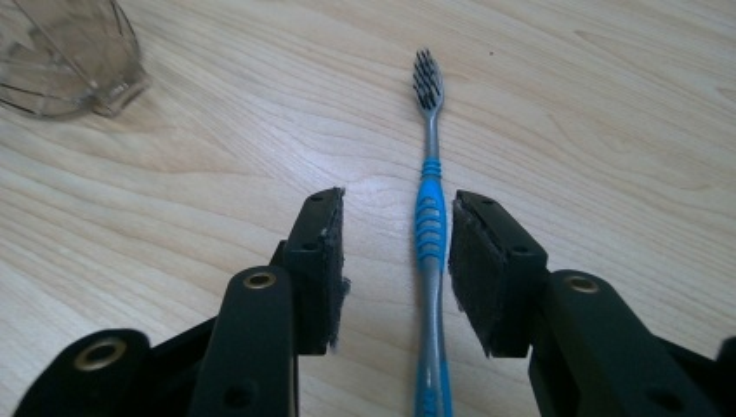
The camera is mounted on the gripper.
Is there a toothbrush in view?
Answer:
yep
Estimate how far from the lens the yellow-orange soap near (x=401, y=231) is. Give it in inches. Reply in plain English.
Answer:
I don't see any yellow-orange soap in this image.
